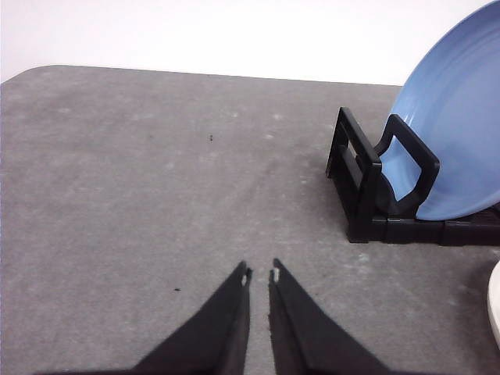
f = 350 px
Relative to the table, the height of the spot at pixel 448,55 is 5.2 inches.
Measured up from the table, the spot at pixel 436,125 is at 2.8 inches.
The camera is 8.1 inches above the table.
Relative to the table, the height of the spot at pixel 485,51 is 5.7 inches.
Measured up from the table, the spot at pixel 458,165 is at 2.3 inches.
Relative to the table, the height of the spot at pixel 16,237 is 0.0 inches.
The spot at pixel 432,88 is 3.8 inches above the table.
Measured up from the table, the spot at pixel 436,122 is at 2.9 inches.
